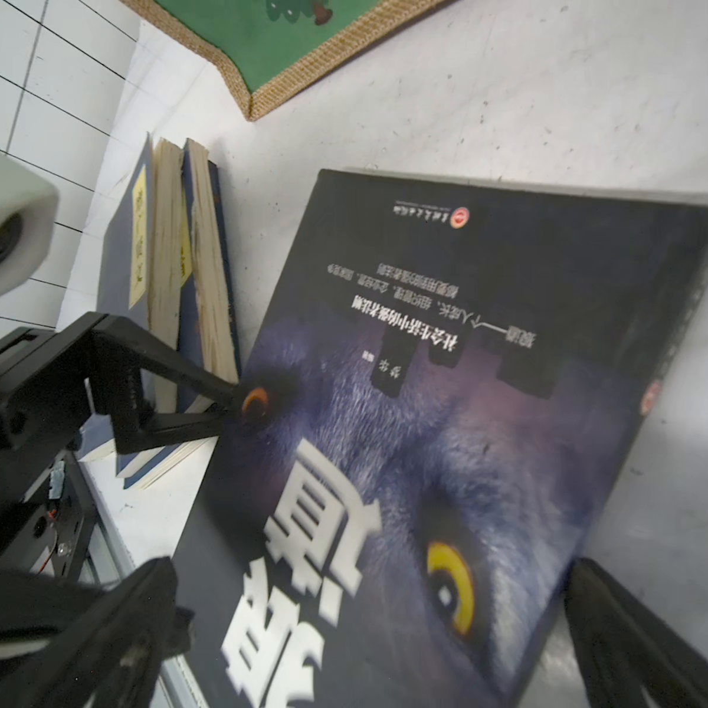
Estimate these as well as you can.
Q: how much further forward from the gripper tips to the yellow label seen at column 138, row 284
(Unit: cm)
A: 18.1 centimetres
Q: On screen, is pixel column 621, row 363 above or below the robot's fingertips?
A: above
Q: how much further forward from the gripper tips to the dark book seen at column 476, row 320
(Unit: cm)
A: 4.4 centimetres
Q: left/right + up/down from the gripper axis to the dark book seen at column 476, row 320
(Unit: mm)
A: 30 millimetres to the right, 45 millimetres up
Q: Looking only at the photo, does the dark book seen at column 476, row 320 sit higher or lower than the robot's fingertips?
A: higher
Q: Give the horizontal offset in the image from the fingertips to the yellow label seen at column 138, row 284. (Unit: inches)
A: 5.8 inches to the left
